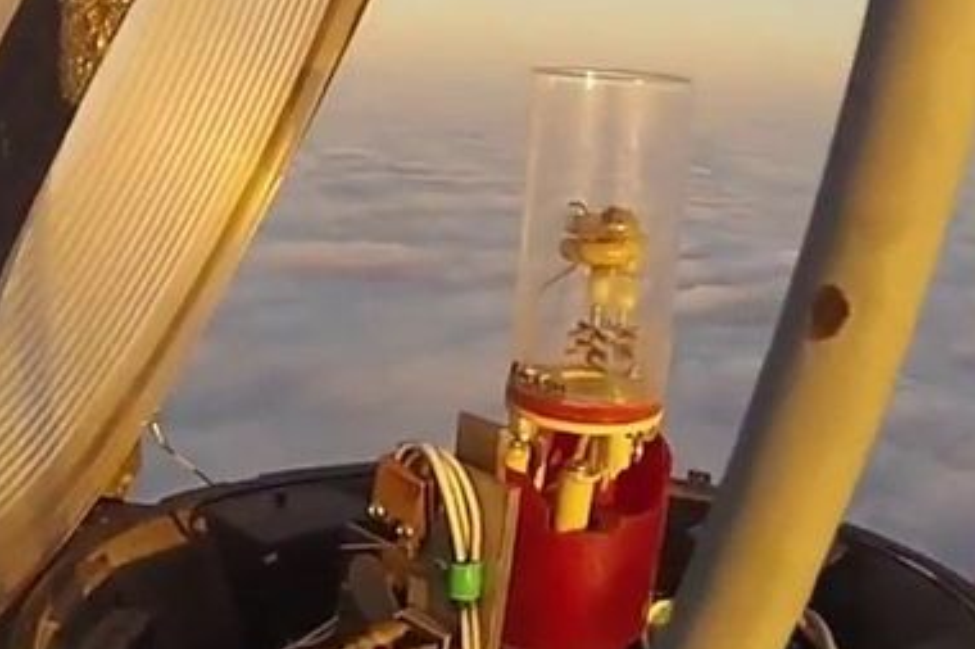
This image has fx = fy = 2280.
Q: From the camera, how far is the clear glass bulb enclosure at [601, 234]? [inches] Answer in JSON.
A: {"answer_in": 32.5}
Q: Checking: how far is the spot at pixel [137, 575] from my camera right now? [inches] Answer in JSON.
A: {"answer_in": 34.7}
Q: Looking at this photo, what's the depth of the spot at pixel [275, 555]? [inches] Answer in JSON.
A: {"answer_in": 35.8}
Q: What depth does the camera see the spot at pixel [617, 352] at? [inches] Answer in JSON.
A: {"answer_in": 32.9}
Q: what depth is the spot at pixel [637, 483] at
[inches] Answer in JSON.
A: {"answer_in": 32.0}
